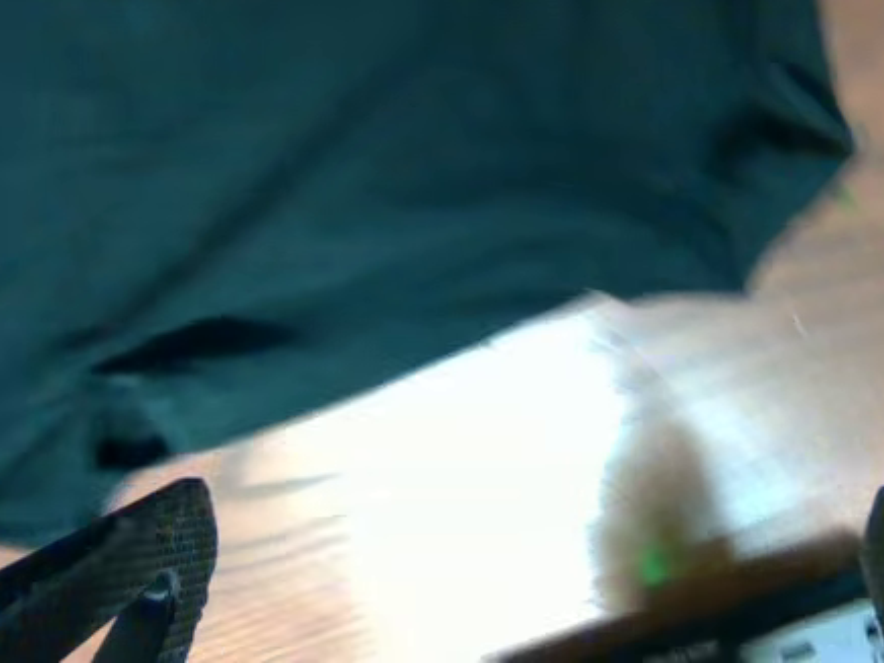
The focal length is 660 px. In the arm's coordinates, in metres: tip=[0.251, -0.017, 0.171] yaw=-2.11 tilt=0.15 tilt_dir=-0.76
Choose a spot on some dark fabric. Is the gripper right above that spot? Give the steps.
Dark fabric: pixel (286, 153)
Going straight down, the gripper lands at: (526, 257)
Gap right in the picture ≈ -0.094 m
Gap up in the picture ≈ 0.042 m
Picture right, in the arm's axes = (cos(yaw), sin(yaw)) = (cos(-2.11), sin(-2.11)) = (-0.513, -0.858)
Picture up, in the arm's axes = (-sin(yaw), cos(yaw)) = (0.858, -0.513)
Move = gap right × picture right + gap up × picture up = -0.094 × (-0.513, -0.858) + 0.042 × (0.858, -0.513) = (0.084, 0.059) m
Goal = tip + move = (0.251, -0.017) + (0.084, 0.059) = (0.335, 0.042) m
Distance to move = √(0.084² + 0.059²) = 0.103 m
Lined up (within 0.02 m)? 0.103 ≥ 0.02, so no
